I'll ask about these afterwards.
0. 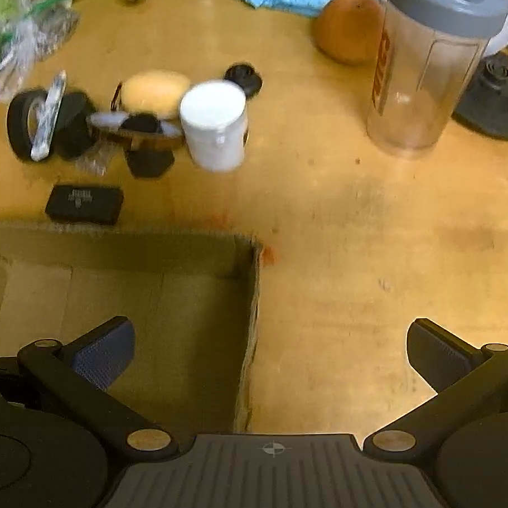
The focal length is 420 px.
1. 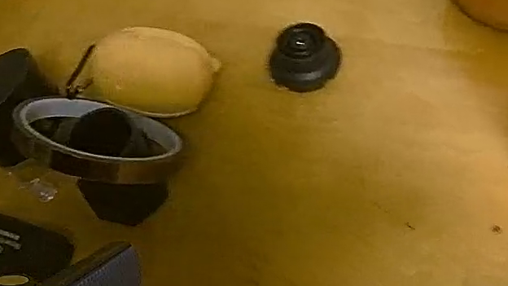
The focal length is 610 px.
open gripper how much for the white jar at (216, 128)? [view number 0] From the image, the width of the white jar at (216, 128) is estimated at 2.0 inches.
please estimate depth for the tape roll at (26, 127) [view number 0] The distance from the camera to the tape roll at (26, 127) is 12.6 inches.
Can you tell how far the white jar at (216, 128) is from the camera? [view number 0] The image puts the white jar at (216, 128) at a depth of 12.3 inches.
